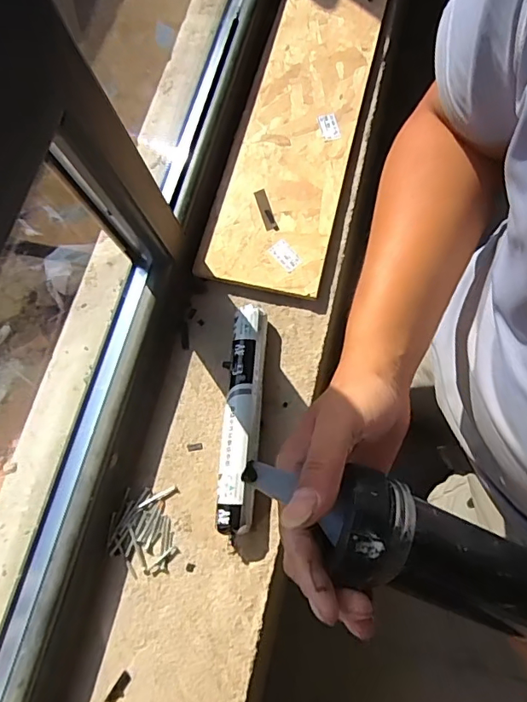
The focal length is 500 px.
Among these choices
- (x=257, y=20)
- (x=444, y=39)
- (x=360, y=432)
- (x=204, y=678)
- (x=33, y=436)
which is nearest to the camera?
(x=360, y=432)

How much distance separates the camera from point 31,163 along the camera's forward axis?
39.9 centimetres

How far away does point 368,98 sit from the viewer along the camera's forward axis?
793 mm

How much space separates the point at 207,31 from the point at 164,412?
681mm

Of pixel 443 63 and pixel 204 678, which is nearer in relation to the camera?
pixel 443 63

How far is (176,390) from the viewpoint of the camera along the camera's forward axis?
2.397 feet

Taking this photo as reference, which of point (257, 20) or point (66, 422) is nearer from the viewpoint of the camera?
point (66, 422)

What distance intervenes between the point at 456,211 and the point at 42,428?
60.4 cm

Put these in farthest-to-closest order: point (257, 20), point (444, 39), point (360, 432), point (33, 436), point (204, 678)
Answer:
point (257, 20), point (33, 436), point (204, 678), point (444, 39), point (360, 432)

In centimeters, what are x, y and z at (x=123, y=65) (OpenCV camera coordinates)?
(-24.0, -49.8, 84.6)

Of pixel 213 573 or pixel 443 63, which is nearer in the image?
pixel 443 63

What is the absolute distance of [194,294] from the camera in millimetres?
744

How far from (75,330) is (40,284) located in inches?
47.72

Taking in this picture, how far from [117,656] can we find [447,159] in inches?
26.01

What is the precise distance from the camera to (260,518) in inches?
26.13

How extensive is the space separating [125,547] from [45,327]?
1.321 meters

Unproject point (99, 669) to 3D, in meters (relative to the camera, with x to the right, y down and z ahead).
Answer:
(-0.191, 0.374, 0.651)

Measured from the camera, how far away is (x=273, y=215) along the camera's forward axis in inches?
29.43

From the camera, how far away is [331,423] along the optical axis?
28.8 centimetres

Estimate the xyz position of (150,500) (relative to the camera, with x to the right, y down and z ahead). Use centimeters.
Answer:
(-14.3, 18.9, 68.3)

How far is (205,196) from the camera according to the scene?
757 mm

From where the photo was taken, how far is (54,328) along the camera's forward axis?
181.0 cm

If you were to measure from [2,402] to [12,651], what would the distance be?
4.009ft
